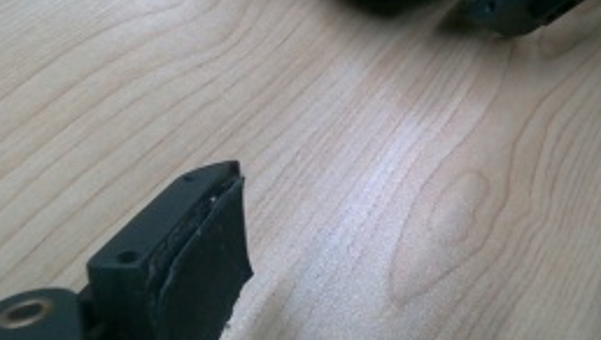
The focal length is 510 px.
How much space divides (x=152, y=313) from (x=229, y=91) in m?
0.103

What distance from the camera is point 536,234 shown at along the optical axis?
12.8cm

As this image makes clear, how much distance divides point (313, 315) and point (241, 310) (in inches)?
0.69

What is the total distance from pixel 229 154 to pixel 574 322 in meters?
0.102

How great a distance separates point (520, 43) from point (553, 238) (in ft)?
0.238

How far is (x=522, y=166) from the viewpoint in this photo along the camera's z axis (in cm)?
13.9

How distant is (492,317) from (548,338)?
1.4 cm

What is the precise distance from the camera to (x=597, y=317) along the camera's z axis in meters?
0.115

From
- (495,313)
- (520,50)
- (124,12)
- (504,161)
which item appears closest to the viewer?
(495,313)

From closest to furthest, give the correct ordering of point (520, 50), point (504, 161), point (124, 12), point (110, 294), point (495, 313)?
point (110, 294) → point (495, 313) → point (504, 161) → point (520, 50) → point (124, 12)

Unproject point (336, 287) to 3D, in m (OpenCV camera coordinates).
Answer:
(0.009, 0.029, 0.126)

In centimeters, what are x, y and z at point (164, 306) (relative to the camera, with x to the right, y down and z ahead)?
(-1.7, 1.8, 7.0)

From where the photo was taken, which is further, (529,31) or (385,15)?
(385,15)

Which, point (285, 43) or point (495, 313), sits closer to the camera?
point (495, 313)

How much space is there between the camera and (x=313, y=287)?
0.416ft

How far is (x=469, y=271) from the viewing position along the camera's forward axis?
0.125m

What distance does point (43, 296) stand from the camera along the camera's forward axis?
0.232 feet

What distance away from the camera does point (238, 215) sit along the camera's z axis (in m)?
0.095

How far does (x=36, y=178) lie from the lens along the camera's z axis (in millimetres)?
151

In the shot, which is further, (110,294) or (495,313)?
(495,313)

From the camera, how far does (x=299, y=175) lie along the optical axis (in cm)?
14.4

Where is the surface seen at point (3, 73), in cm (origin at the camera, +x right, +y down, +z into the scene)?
(-9.1, -3.0, 17.2)

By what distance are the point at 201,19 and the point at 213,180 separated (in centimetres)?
10.7
